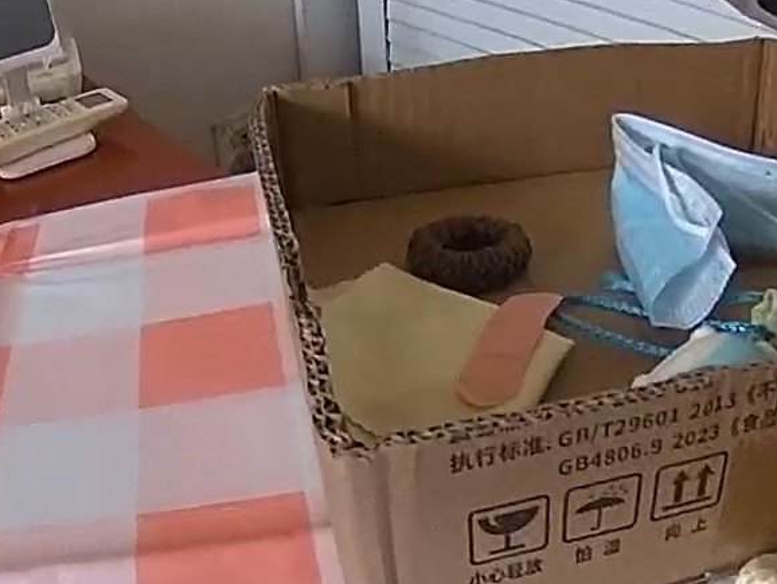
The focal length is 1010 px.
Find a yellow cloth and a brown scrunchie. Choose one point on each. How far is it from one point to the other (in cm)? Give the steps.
Yellow cloth: pixel (398, 335), depth ≈ 33.0 cm
Brown scrunchie: pixel (473, 256), depth ≈ 36.0 cm
Difference in the image plane ≈ 4.2 cm
Depth difference = 36.0 - 33.0 = 3.0 cm
Straight-line distance = sqrt(difference in the image plane^2 + depth difference^2) = sqrt(4.2^2 + 3.0^2) = 5.2 cm
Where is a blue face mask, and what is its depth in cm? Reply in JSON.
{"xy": [690, 201], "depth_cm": 32.3}
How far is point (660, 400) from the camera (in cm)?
22.1
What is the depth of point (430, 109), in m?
0.416
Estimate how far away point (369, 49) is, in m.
1.026
